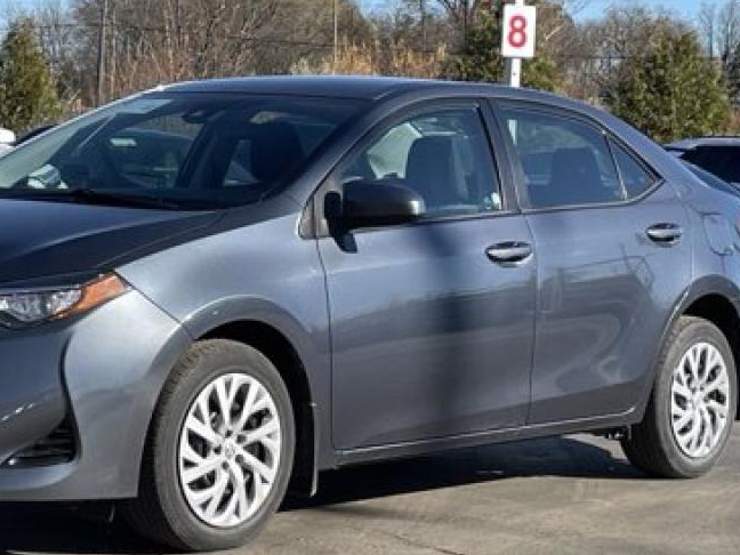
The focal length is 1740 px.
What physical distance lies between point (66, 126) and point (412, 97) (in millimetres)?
1514

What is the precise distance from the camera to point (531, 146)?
7.16 m

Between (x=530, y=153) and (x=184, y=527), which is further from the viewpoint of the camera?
(x=530, y=153)

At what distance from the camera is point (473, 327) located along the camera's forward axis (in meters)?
6.54

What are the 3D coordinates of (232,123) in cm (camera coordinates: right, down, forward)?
(-52, -58, 662)

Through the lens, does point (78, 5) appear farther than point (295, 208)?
Yes

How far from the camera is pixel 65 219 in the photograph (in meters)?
5.85

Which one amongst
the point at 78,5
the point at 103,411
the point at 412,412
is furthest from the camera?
the point at 78,5

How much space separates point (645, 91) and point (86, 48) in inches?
1618

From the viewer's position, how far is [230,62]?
41786mm

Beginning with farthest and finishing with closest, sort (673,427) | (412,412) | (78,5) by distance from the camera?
(78,5), (673,427), (412,412)

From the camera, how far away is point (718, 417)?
790cm

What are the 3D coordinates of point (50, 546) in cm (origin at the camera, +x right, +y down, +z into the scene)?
(-109, 92, 590)

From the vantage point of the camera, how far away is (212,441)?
5707 millimetres

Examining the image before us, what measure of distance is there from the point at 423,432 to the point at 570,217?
1.23 m

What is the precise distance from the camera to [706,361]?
7787mm

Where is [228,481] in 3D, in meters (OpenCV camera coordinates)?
(-0.47, 0.68, 5.80)

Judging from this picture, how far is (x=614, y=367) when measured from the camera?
7.24m

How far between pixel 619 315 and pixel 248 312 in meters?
2.04

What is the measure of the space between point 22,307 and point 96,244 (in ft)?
1.21

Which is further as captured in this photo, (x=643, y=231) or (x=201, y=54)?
(x=201, y=54)

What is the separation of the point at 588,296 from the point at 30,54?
87.6 ft

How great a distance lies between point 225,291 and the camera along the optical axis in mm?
5695
